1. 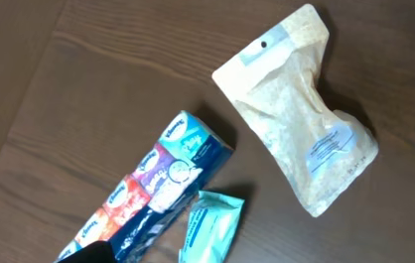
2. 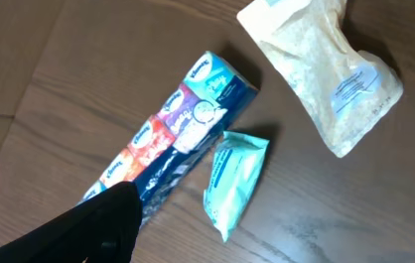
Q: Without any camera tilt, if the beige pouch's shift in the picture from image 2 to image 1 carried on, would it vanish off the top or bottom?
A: Bottom
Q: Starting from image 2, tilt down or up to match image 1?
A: Up
